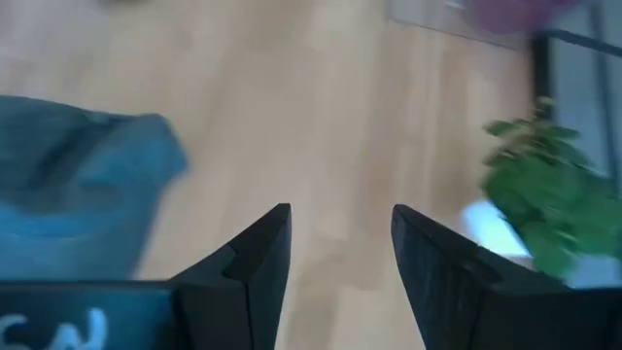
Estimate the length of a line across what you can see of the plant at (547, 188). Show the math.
Actual size ~ 15.1 cm
Edge pixels: (505, 121), (589, 254)
Apparent size = sqrt((589 - 505)**2 + (254 - 121)**2) = 157 px
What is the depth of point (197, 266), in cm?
6.6
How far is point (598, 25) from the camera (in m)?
0.518
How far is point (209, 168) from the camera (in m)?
0.352
